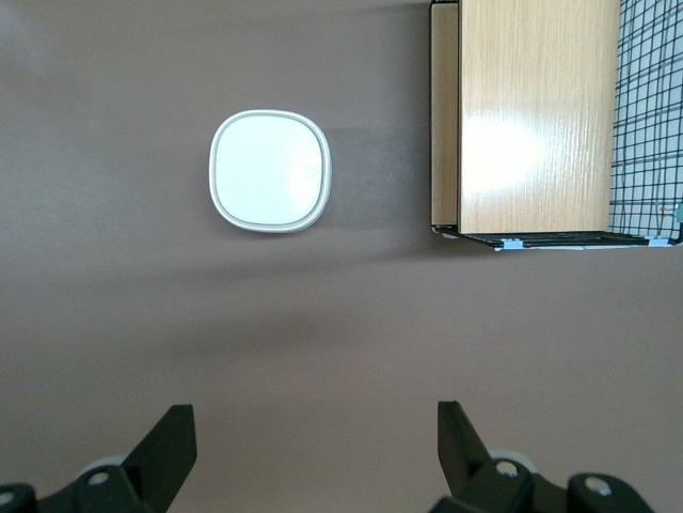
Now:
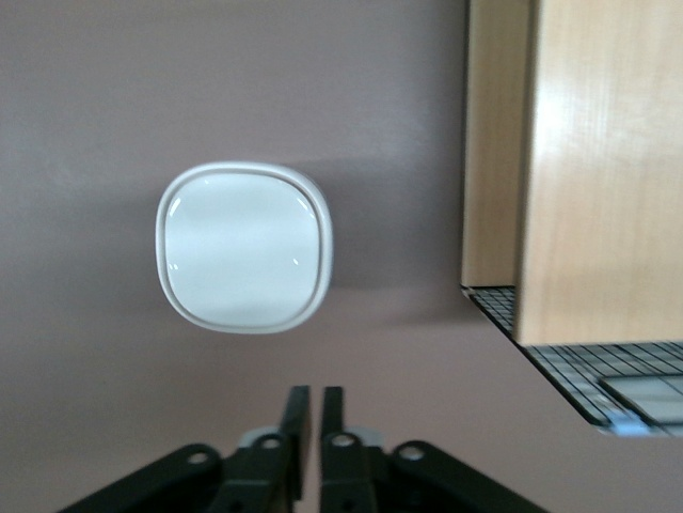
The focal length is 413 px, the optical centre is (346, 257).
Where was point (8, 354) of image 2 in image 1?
[78, 280]
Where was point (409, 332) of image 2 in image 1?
[392, 265]
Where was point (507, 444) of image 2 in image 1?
[473, 362]
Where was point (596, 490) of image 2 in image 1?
[548, 404]
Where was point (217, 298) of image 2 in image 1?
[251, 203]
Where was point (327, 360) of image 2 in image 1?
[327, 287]
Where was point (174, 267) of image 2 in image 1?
[222, 180]
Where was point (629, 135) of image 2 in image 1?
[523, 86]
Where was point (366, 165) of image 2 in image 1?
[358, 133]
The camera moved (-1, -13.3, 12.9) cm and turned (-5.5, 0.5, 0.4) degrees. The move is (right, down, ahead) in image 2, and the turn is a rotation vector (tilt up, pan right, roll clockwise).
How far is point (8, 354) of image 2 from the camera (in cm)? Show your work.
Match in image 1: (78, 280)
Lens distortion: small
With the camera's turn undone = (78, 280) rotated by (5.5, -0.5, -0.4) degrees = (73, 242)
Disparity in y = 242 − 354 = -112 px
Pixels from centre = 242 − 257 = -15 px
Depth = (focal length × move down − pixels from centre × move ahead) ÷ disparity = (413 × (-13.3) − (-15) × 12.9) ÷ (-112) = (-5492.9 − (-193.5)) ÷ (-112) = -5299.4 ÷ (-112) = 47.3 cm
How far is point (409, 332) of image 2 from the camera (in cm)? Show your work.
Match in image 1: (392, 265)
Lens distortion: small
With the camera's turn undone = (392, 265) rotated by (5.5, -0.5, -0.4) degrees = (388, 225)
Disparity in y = 225 − 332 = -107 px
Pixels from centre = 225 − 257 = -32 px
Depth = (focal length × move down − pixels from centre × move ahead) ÷ disparity = (413 × (-13.3) − (-32) × 12.9) ÷ (-107) = (-5492.9 − (-412.8)) ÷ (-107) = -5080.1 ÷ (-107) = 47.5 cm
